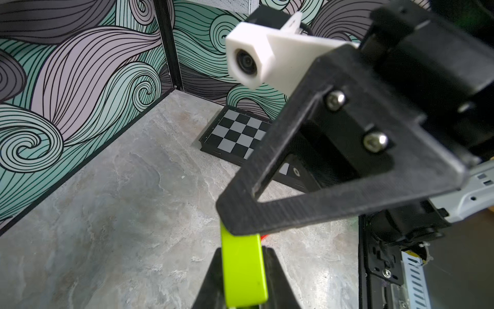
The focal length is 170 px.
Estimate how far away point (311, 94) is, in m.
0.073
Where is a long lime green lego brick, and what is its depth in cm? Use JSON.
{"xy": [244, 275], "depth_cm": 6.4}
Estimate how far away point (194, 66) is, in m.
0.667
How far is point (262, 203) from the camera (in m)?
0.065
